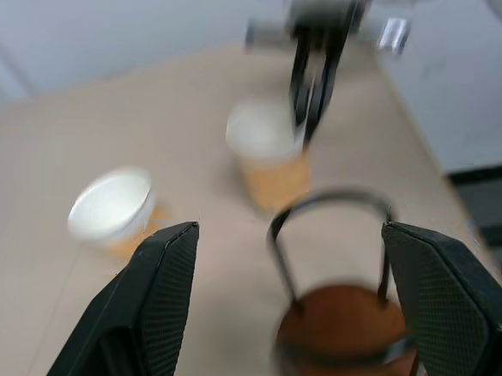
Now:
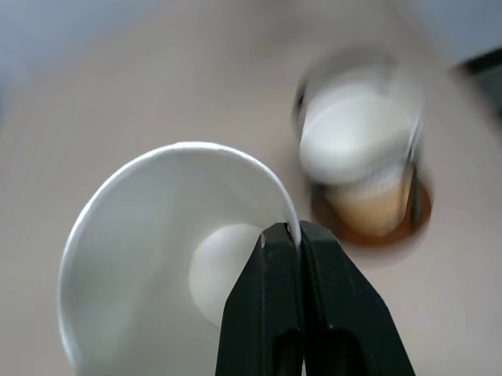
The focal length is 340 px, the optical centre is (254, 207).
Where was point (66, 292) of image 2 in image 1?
moved
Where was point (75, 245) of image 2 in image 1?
moved
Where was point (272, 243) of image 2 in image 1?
on the gripper
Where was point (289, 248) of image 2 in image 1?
on the gripper
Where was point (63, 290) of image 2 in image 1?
moved
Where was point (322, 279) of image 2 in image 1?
on the gripper
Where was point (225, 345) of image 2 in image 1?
on the gripper
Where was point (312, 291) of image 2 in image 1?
on the gripper
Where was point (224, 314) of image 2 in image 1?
on the gripper
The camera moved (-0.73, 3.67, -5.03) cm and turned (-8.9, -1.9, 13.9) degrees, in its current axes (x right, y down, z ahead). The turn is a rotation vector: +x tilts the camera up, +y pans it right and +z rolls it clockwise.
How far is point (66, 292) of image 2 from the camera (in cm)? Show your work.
In image 1: it moved, so can't triangulate
Depth by eye ~ 8.6 cm
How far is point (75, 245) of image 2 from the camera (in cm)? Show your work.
In image 1: it moved, so can't triangulate
Depth by eye ~ 8.7 cm
